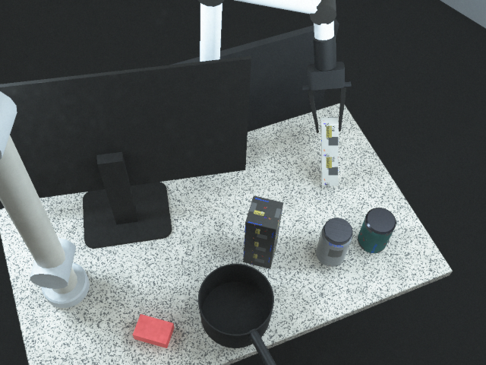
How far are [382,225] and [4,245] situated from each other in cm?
93.2

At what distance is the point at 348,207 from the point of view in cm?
156.7

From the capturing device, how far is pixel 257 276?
1380mm

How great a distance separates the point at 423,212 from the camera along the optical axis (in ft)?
8.62

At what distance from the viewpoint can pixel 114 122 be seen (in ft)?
4.01

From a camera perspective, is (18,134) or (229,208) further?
(229,208)

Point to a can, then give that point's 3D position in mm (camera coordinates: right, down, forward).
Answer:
(376, 230), at (316, 113, 1408)

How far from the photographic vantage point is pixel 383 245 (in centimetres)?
146.1

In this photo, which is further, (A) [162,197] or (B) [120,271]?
(A) [162,197]

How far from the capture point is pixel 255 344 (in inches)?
49.82

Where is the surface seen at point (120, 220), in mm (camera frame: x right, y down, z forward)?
(-310, 97, 1499)

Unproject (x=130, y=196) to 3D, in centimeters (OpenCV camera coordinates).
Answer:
(-26.7, 3.3, 141.4)

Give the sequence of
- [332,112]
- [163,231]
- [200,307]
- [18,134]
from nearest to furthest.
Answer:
[18,134] < [200,307] < [163,231] < [332,112]

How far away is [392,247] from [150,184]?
65.1cm

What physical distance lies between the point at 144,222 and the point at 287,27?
2.03 metres

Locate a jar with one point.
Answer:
[334,242]

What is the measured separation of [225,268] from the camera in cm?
137.4

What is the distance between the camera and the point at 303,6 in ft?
4.07

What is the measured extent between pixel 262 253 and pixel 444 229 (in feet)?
4.74
